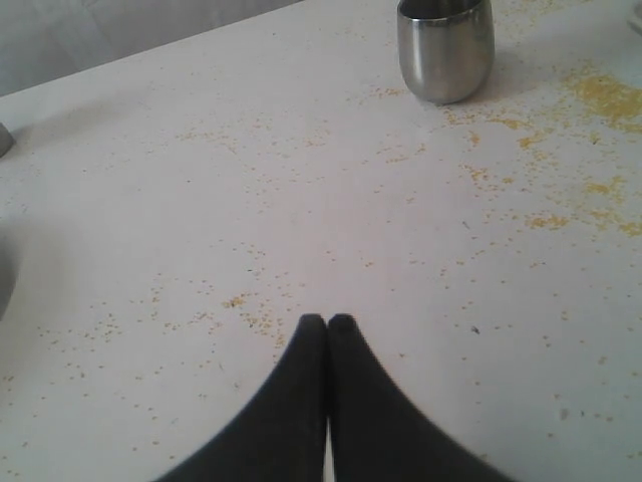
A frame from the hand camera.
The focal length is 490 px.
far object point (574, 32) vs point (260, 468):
point (574, 32)
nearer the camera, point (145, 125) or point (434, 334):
point (434, 334)
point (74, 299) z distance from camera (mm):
345
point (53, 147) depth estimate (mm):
536
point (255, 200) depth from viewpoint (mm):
380
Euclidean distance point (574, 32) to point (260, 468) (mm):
479
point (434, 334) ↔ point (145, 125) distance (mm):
390
